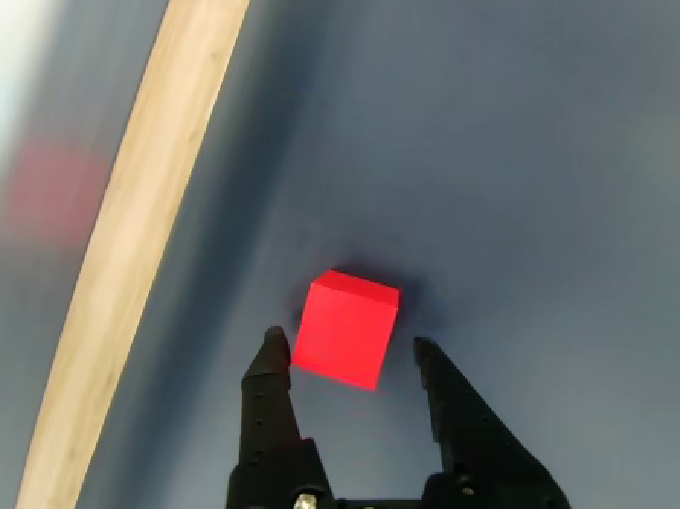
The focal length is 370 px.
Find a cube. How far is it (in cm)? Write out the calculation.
Location: (346, 329)
Opposite edges: (302, 315), (390, 341)
Size in the image = √((390 − 302)² + (341 − 315)²) = 92 px
True size ≈ 3.3 cm
Distance = focal length × true size / size in the image = 370 × 3.3 / 92 = 13.3 cm
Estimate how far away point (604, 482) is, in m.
0.158
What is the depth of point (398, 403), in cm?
16.2
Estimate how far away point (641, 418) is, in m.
0.153
